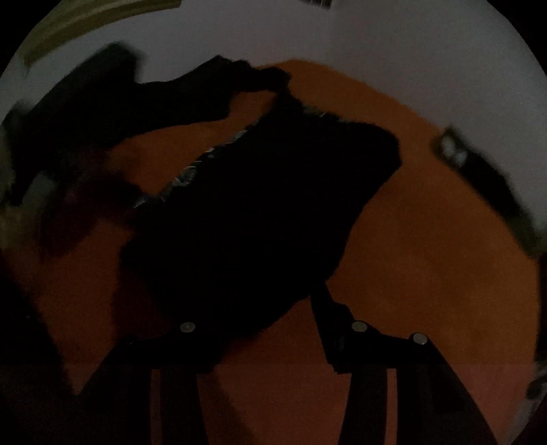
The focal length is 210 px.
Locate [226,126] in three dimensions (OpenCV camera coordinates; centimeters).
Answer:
(-8.5, -19.9, 36.1)

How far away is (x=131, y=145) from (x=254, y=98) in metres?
0.300

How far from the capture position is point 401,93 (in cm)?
66.8

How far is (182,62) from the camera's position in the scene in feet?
1.777

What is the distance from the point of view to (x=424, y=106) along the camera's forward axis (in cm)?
62.7

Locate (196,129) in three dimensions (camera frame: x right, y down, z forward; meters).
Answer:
(-0.140, -0.188, 0.346)

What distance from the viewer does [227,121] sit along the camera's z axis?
37.1 centimetres

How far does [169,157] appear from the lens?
0.300 metres

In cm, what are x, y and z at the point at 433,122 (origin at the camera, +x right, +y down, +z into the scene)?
(72.5, -48.3, 63.5)

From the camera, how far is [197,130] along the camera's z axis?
34.5 centimetres

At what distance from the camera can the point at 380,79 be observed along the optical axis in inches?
27.24

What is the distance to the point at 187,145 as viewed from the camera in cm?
32.0

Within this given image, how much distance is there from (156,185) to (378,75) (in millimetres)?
1023

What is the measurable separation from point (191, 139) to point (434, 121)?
3.204 feet

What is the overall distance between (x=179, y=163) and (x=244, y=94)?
28.8 cm

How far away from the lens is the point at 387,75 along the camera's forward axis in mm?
657

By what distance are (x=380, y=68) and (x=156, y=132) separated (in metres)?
0.972
